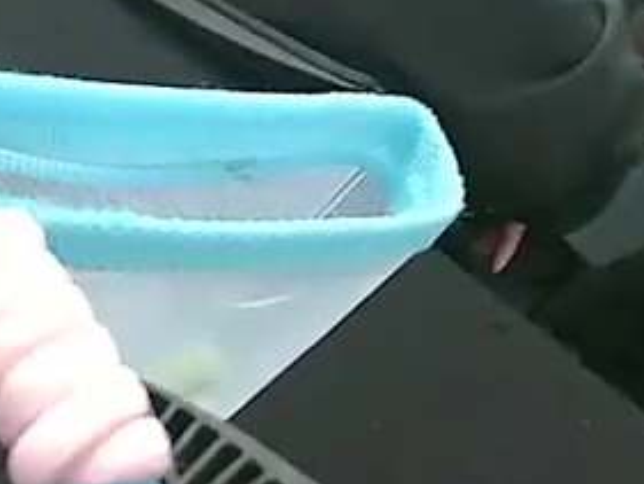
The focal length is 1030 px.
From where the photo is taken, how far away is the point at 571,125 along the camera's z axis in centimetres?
66.8

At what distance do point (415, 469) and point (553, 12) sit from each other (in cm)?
32.7

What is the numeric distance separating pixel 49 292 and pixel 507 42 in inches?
21.74

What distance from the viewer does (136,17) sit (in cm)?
58.4

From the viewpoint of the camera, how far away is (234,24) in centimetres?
60.0

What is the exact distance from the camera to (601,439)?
1.539ft

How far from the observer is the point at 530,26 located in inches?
24.89

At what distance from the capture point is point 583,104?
26.15 inches

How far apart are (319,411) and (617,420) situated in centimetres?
14.7

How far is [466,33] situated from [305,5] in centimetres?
9.7

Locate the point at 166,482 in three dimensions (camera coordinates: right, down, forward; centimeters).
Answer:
(-1.7, 2.6, 11.1)

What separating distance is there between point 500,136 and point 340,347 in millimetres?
259

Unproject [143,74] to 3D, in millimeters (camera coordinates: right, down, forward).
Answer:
(-95, -90, 545)

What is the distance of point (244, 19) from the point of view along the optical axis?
1.970ft

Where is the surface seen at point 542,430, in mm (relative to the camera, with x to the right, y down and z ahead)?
(94, 81, 459)

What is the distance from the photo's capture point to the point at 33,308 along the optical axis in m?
0.12

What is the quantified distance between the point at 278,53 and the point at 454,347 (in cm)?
21.1

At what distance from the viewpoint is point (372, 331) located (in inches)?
18.23
